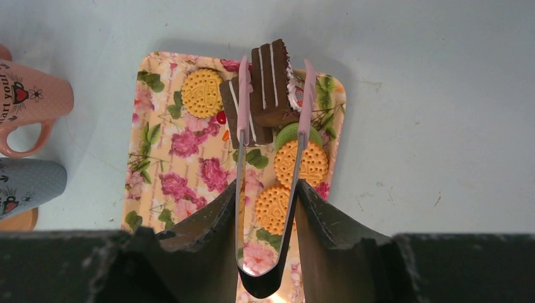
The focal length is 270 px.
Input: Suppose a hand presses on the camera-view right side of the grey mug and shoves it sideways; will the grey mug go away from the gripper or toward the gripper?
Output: away from the gripper
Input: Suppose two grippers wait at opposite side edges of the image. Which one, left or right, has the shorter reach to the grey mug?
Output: left
